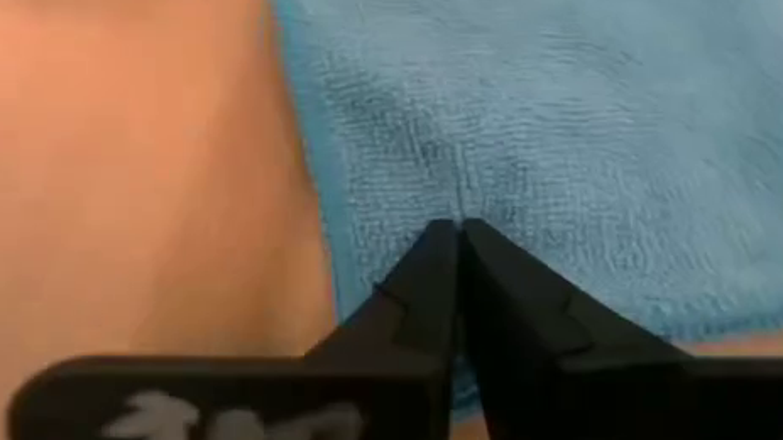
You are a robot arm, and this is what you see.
Looking down the gripper's axis, the fingertips are behind the blue towel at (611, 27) by 3.4 centimeters.
In the photo, the blue towel is found to the right of the gripper.
